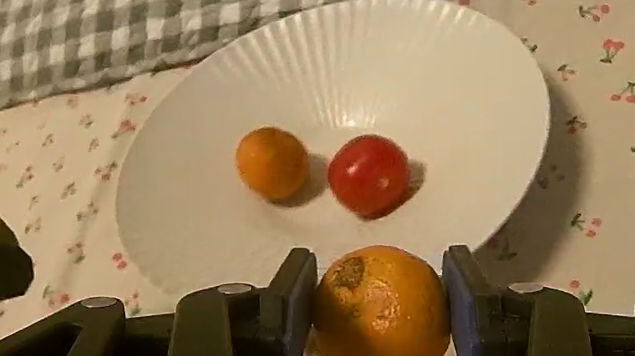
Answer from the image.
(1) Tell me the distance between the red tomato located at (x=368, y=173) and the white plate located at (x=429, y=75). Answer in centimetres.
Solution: 7.7 cm
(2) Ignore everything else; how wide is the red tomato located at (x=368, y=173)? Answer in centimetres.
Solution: 3.6 cm
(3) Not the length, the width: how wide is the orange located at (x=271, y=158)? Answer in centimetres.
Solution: 3.7 cm
